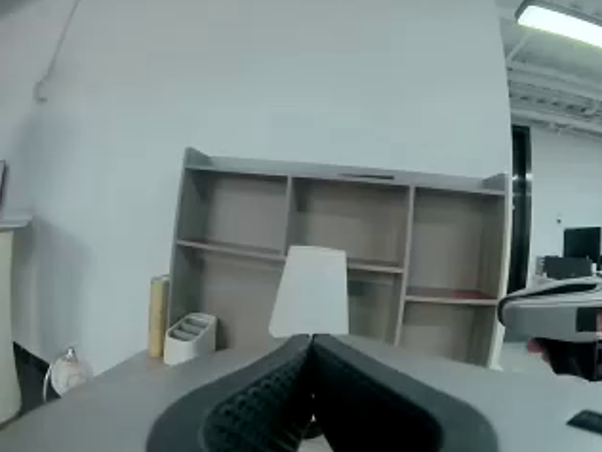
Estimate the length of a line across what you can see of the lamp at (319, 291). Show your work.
Actual size ≈ 13.3 cm
Endpoints: (279, 291), (347, 291)
Size in pixels = 347 − 279 = 68 px
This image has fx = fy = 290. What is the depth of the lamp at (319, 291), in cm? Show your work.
Depth = focal length × actual size ÷ size in pixels = 290 × 13.3 ÷ 68 = 56.7 cm
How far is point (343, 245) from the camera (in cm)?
84.6
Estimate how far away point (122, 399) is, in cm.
6.0
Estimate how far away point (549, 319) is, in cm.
16.3
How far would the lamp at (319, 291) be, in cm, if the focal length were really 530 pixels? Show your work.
Depth = focal length × actual size ÷ size in pixels = 530 × 13.3 ÷ 68 = 103.7 cm
